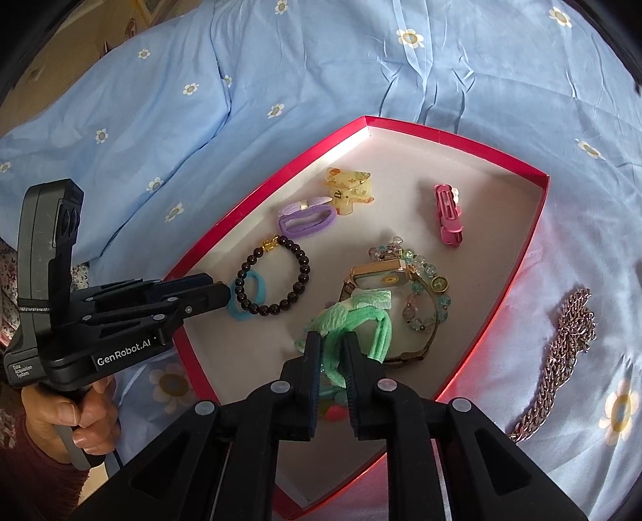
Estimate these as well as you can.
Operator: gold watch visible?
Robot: yes
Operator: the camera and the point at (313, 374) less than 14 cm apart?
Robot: yes
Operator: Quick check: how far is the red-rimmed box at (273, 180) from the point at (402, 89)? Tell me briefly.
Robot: The 3D distance between the red-rimmed box at (273, 180) and the point at (402, 89) comes to 29.6 cm.
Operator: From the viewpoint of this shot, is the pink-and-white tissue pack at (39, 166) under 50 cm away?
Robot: I don't see any pink-and-white tissue pack in this image.
